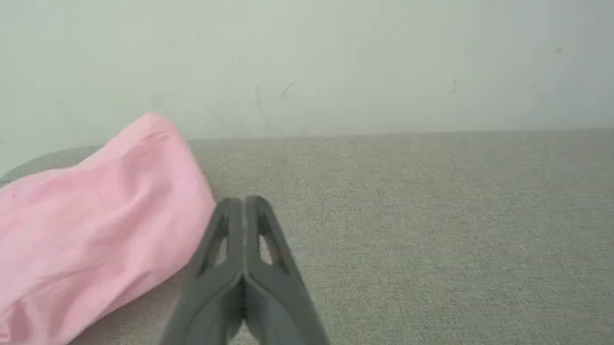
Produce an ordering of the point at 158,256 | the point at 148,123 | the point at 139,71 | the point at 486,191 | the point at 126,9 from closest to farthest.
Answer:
the point at 158,256 → the point at 148,123 → the point at 486,191 → the point at 126,9 → the point at 139,71

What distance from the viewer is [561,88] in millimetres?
619

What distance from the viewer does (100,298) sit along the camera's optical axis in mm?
231

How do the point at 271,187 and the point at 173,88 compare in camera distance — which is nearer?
the point at 271,187

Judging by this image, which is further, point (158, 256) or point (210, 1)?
point (210, 1)

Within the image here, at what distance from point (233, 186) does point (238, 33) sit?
24.5 cm

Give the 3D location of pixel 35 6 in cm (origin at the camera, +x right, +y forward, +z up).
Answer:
(-33.5, 48.7, 20.5)

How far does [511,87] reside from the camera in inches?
24.05

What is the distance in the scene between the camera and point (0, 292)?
21.5cm

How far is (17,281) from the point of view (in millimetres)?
217

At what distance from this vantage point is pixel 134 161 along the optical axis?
285mm

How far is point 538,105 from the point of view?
632mm

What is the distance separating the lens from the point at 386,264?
30.1 centimetres

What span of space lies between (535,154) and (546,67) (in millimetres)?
231

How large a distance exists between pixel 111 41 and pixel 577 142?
0.539m

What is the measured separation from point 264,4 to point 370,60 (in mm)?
157

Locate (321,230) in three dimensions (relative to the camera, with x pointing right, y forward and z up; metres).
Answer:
(0.009, 0.328, -0.043)

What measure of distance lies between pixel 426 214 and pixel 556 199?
0.107 metres

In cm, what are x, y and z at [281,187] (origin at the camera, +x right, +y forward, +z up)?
(-2.3, 37.7, -1.3)

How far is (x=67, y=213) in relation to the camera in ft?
0.822

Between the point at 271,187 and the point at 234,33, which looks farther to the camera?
the point at 234,33

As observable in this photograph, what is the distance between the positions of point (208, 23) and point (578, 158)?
421mm

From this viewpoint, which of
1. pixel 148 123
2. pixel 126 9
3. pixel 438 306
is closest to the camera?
pixel 438 306
